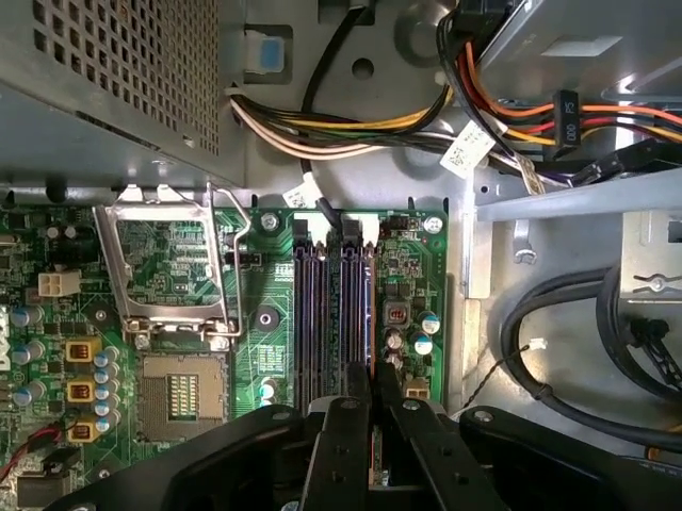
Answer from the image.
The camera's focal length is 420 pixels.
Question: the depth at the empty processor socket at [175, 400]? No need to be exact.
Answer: Roughly 190 mm from the viewpoint.

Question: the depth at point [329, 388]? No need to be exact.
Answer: Roughly 184 mm from the viewpoint.

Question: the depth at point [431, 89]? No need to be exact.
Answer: Roughly 191 mm from the viewpoint.

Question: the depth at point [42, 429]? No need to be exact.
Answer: Roughly 189 mm from the viewpoint.

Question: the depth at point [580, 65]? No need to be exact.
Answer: Roughly 137 mm from the viewpoint.

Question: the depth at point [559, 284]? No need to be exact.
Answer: Roughly 194 mm from the viewpoint.

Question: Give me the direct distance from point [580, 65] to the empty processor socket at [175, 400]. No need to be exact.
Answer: Just about 207 mm.

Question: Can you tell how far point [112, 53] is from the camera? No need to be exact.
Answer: It's roughly 82 mm from the lens.

